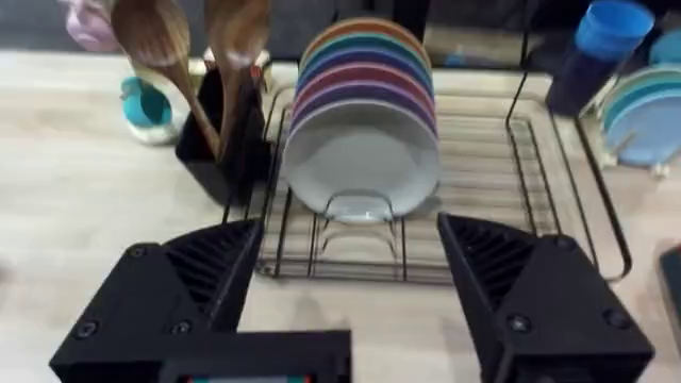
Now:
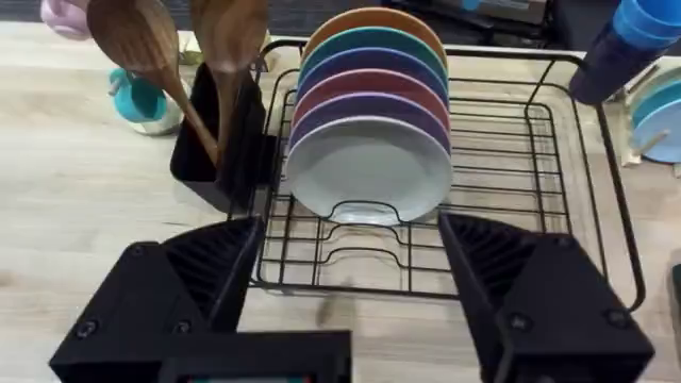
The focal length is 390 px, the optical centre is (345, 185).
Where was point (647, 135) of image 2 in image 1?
[619, 136]
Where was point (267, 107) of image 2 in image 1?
[266, 119]
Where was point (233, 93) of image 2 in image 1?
[237, 89]
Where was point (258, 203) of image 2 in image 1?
[255, 203]
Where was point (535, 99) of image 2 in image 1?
[514, 112]
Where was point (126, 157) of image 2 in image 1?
[130, 164]
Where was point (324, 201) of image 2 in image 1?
[320, 194]
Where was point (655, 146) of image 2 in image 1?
[629, 147]
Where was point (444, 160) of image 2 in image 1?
[433, 148]
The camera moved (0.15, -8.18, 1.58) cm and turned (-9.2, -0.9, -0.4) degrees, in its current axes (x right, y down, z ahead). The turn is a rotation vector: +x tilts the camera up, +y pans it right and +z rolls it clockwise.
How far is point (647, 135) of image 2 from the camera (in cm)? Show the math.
Match in image 1: (619, 136)
Lens distortion: small
Corrected for the turn = (619, 136) rotated by (9.2, 0.9, 0.4) degrees = (638, 72)
Parallax in y = 72 - 135 = -63 px
Pixels from centre = 72 - 185 = -113 px
Depth = (focal length × move down - pixels from centre × move ahead) / parallax = (390 × (-8.18) - (-113) × 1.58) / (-63) = (-3190.2 - (-178.54)) / (-63) = -3011.66 / (-63) = 47.8 cm
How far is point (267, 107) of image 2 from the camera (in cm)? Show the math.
Match in image 1: (266, 119)
Lens distortion: small
Corrected for the turn = (266, 119) rotated by (9.2, 0.9, 0.4) degrees = (270, 52)
Parallax in y = 52 - 107 = -55 px
Pixels from centre = 52 - 185 = -133 px
Depth = (focal length × move down - pixels from centre × move ahead) / parallax = (390 × (-8.18) - (-133) × 1.58) / (-55) = (-3190.2 - (-210.14)) / (-55) = -2980.06 / (-55) = 54.2 cm
